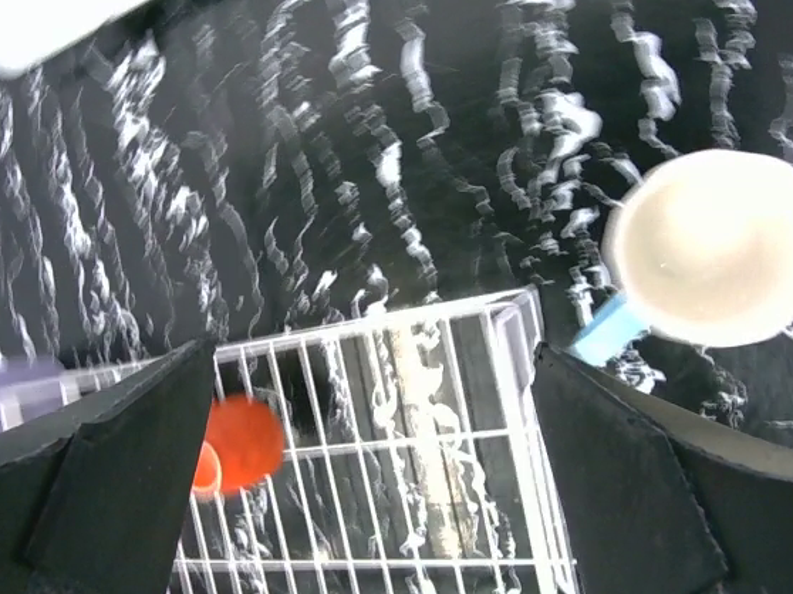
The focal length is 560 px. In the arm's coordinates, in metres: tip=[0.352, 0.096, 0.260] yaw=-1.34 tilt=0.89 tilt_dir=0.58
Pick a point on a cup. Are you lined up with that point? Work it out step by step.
Cup: pixel (714, 253)
Spot straight below the gripper: (516, 293)
Gap right in the picture: about 0.101 m
Gap up in the picture: about 0.027 m
Picture right, in the arm's axes = (cos(yaw), sin(yaw)) = (cos(-1.34), sin(-1.34)) = (0.229, -0.973)
Picture up, in the arm's axes = (-sin(yaw), cos(yaw)) = (0.973, 0.229)
Move = gap right * picture right + gap up * picture up = 0.101 * (0.229, -0.973) + 0.027 * (0.973, 0.229) = (0.049, -0.092) m
Goal = tip + move = (0.352, 0.096) + (0.049, -0.092) = (0.401, 0.004) m
Length of the move = sqrt(0.049^2 + (-0.092)^2) = 0.104 m
Lined up (within 0.02 m)? 0.104 >= 0.02, so no
